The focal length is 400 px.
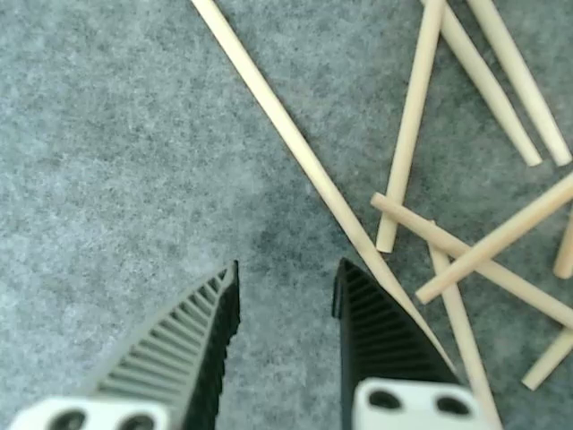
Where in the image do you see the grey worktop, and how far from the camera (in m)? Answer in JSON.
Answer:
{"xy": [108, 134], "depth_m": 0.138}

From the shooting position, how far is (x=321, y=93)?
0.134 m

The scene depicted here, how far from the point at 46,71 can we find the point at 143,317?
90 millimetres

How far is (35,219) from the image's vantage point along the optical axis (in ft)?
0.465

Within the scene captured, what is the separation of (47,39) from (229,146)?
0.228 ft

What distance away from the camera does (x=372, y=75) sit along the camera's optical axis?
5.25 inches

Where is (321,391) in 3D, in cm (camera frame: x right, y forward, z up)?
(1.3, 14.7, -6.4)

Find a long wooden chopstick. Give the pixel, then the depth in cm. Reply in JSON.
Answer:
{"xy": [295, 152], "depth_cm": 13.4}

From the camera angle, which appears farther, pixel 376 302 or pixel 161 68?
pixel 161 68

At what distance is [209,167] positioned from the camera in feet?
0.453

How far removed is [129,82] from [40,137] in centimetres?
3.6

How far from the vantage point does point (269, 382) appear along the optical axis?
0.147 meters

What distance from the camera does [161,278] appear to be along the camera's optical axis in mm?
143

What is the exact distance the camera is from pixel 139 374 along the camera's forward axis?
0.274ft

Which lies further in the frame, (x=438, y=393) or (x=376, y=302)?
(x=376, y=302)

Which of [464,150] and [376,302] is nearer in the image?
[376,302]

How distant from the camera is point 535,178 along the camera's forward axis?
13.6cm

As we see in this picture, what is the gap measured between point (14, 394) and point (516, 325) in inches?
7.18

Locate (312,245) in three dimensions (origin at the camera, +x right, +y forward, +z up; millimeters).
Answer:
(9, 140, -10)
